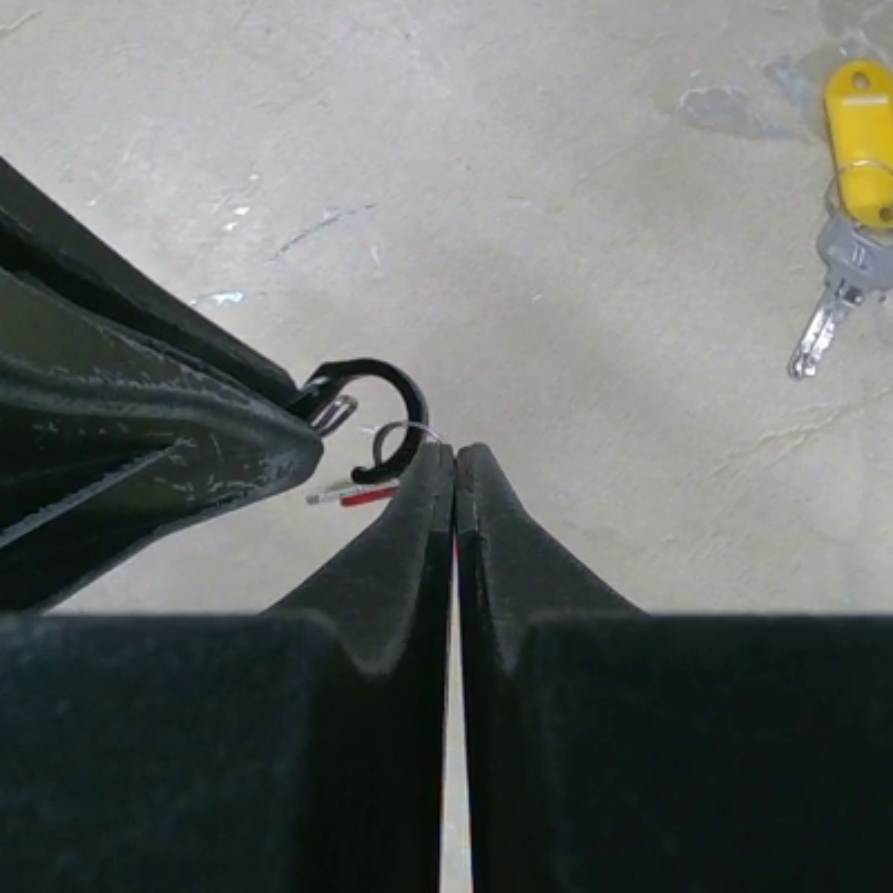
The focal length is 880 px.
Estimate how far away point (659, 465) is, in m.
0.246
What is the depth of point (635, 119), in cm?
25.2
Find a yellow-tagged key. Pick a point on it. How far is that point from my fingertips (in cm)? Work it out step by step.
Where the fingertips would meet: at (454, 462), depth ≈ 15.0 cm
Yellow-tagged key: at (871, 143), depth ≈ 24.5 cm
Forward = object depth − fingertip depth = 24.5 − 15.0 = 9.5 cm
Right of the fingertips ≈ 11.6 cm
Down from the fingertips ≈ -7.9 cm
Straight-line distance = √(forward² + right² + down²) = √(9.5² + 11.6² + (-7.9)²) = 16.9 cm
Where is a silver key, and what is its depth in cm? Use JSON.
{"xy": [865, 257], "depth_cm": 24.7}
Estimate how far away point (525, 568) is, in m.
0.091
